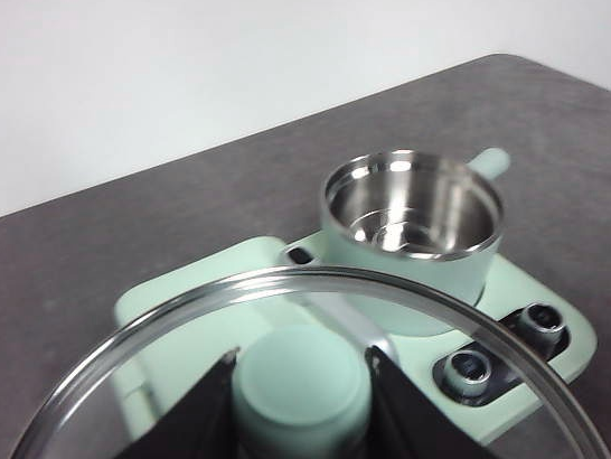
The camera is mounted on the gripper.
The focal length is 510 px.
the small steamer at x=413, y=223 camera range (centimetres) = 52
pixel x=102, y=230 camera range (centimetres) = 64
pixel x=275, y=391 camera range (centimetres) = 10
pixel x=562, y=260 camera range (centimetres) = 59
pixel x=525, y=127 camera range (centimetres) = 83
pixel x=582, y=331 camera range (centimetres) = 43
pixel x=101, y=10 camera depth (centimetres) = 61
